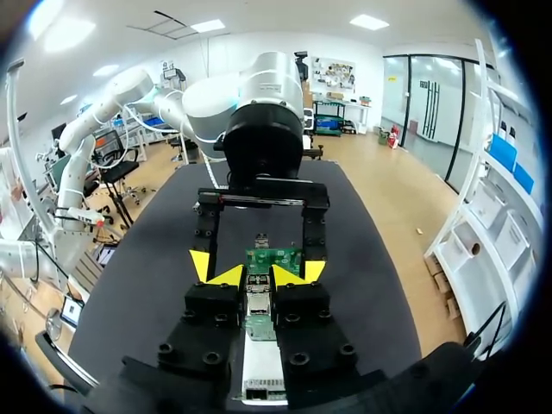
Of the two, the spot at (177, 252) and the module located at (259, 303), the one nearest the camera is the module located at (259, 303).
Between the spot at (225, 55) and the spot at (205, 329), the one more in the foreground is the spot at (205, 329).
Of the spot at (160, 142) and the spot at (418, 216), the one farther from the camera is the spot at (160, 142).
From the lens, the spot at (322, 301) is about 2.8 in away.
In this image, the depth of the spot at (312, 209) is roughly 6.7 in.
